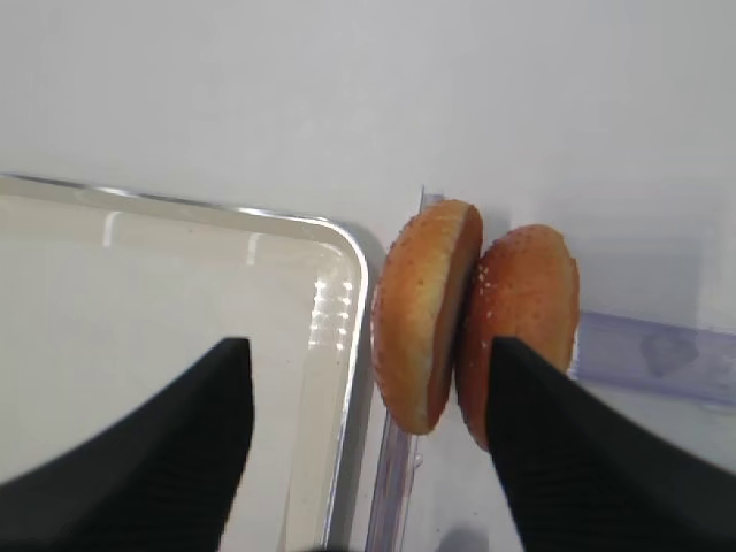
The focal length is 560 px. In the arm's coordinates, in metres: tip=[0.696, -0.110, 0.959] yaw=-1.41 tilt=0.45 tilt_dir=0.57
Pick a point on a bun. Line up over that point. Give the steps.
Bun: at (430, 261)
Spot straight below the gripper: (403, 341)
Offset right in the picture ≈ 0.008 m
Offset up in the picture ≈ 0.027 m
Picture right, in the arm's axes = (cos(yaw), sin(yaw)) = (cos(-1.41), sin(-1.41)) = (0.160, -0.987)
Picture up, in the arm's axes = (-sin(yaw), cos(yaw)) = (0.987, 0.160)
Move = offset right * picture right + offset up * picture up = 0.008 * (0.160, -0.987) + 0.027 * (0.987, 0.160) = (0.028, -0.004) m
Target = tip + move = (0.696, -0.110) + (0.028, -0.004) = (0.724, -0.114) m
Distance to move = sqrt(0.028^2 + (-0.004)^2) = 0.028 m
Lined up before moving (within 0.02 m)? 0.028 >= 0.02, so no
